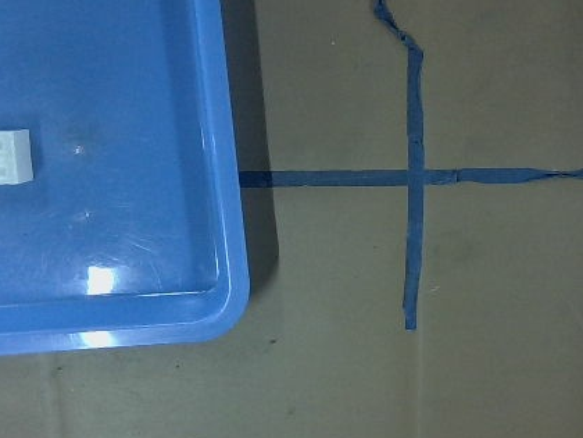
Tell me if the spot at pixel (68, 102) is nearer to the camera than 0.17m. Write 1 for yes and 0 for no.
0
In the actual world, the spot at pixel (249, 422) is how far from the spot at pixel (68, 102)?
roughly 0.241m
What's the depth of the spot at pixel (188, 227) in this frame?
roughly 0.424m
